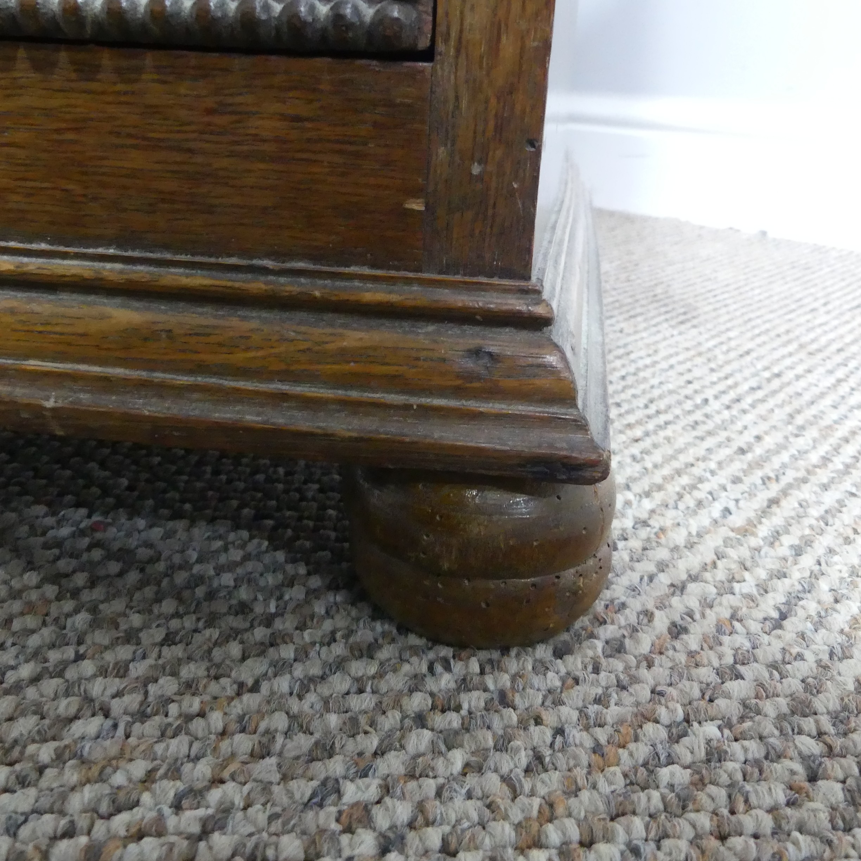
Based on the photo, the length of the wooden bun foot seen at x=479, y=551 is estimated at 10.2 centimetres.
